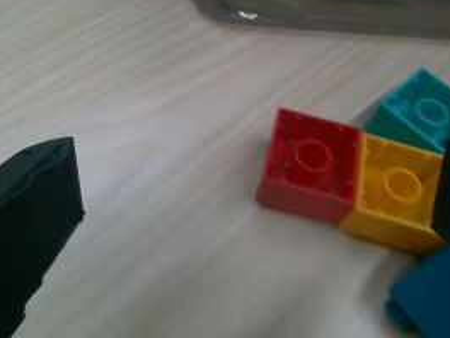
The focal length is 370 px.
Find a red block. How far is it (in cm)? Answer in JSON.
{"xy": [309, 180], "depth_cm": 13.1}
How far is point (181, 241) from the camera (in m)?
0.134
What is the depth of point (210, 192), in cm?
14.5
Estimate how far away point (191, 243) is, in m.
0.134
